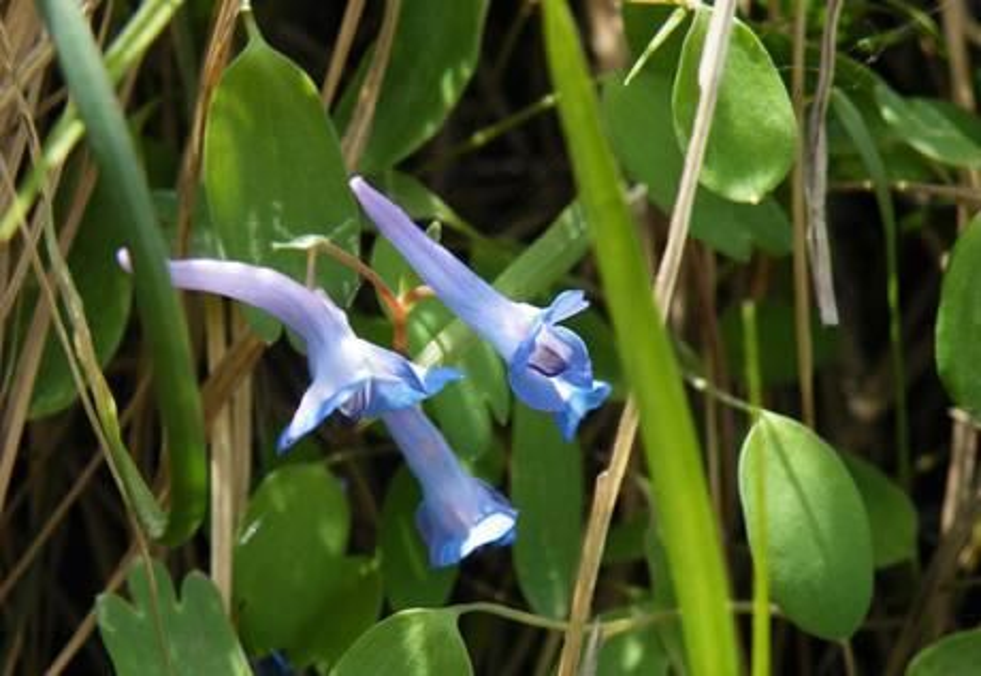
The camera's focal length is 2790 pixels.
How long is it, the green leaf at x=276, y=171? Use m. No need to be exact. About 0.02 metres.
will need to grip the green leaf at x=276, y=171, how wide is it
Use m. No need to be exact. About 0.01 metres.
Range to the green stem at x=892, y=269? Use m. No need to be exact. About 0.20 metres.
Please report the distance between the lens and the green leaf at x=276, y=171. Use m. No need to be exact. About 0.20 metres.
